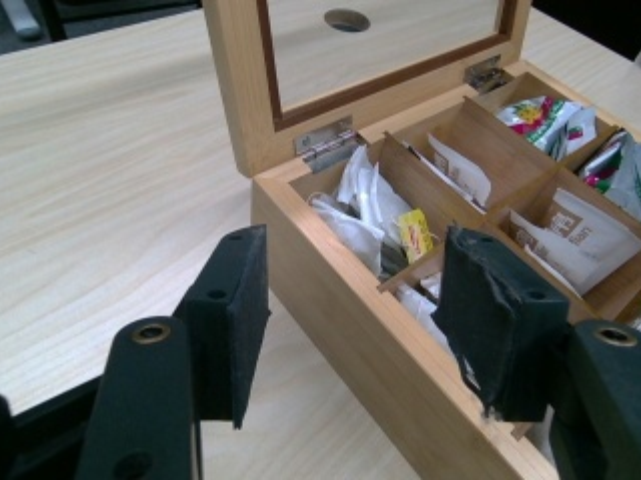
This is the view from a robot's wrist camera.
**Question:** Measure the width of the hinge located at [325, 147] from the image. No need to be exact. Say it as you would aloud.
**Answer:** Two centimetres.

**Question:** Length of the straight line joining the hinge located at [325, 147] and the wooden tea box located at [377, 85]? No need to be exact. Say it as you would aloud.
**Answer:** Five centimetres.

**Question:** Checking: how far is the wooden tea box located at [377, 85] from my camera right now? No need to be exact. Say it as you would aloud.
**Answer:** Twenty-four centimetres.

